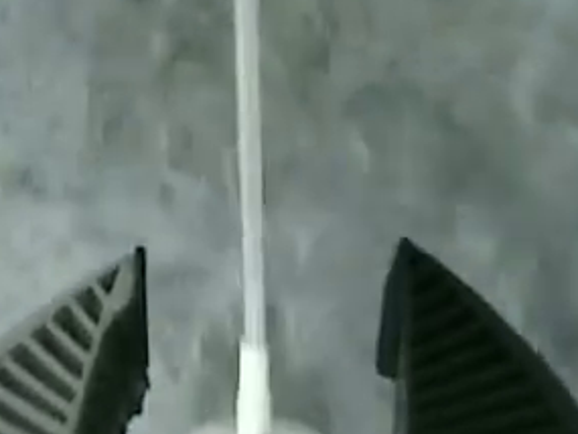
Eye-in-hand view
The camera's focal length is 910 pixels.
Tell me the distance from the viewpoint to the spot at (293, 108).
The spot at (293, 108) appears at a camera distance of 5.5 inches.

Which of the spot at (80, 368) or the spot at (120, 15) is the shorter distance from the camera?
Of the spot at (80, 368) and the spot at (120, 15), the shallower in depth is the spot at (80, 368).

the depth at the spot at (406, 209)?
The picture puts the spot at (406, 209) at a depth of 5.6 inches.

Pick the nearer of the spot at (477, 335) and the spot at (258, 430).
Comparing the spot at (477, 335) and the spot at (258, 430), the smaller distance from the camera belongs to the spot at (477, 335).

I'd like to know the distance between the spot at (258, 430) and the spot at (80, 368).
The spot at (80, 368) lies at a distance from the spot at (258, 430) of about 1.8 inches.

What is the direct line distance between the spot at (477, 335) and the spot at (406, 209)?
The actual distance between the spot at (477, 335) and the spot at (406, 209) is close to 1.3 inches.

What's the z-distance of the spot at (136, 276) from the camera?
Seen from the camera, the spot at (136, 276) lies at a depth of 4.9 inches.

